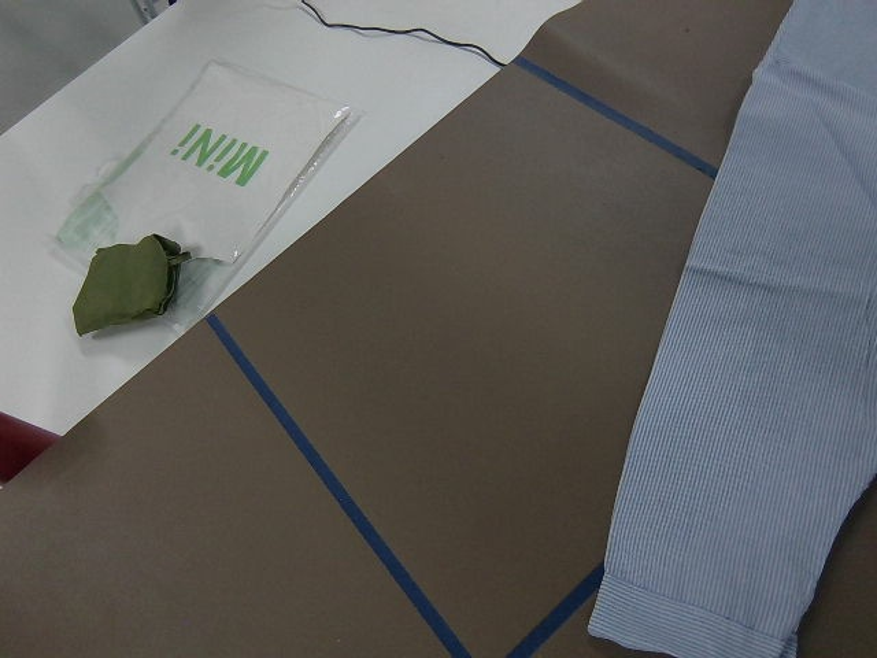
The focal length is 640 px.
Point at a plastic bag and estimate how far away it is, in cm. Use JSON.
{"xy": [235, 152], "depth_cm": 84.9}
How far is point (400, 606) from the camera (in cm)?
44.1
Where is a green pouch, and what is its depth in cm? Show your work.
Pixel: (130, 281)
Edge pixels: (76, 295), (180, 269)
Span in the image = √((180 - 76)² + (295 - 269)²) = 107 px
Actual span ≈ 12.4 cm
Distance = focal length · actual span / span in the image = 640 · 12.4 / 107 = 74.2 cm
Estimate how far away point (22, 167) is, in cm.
95.5
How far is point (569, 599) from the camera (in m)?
0.417
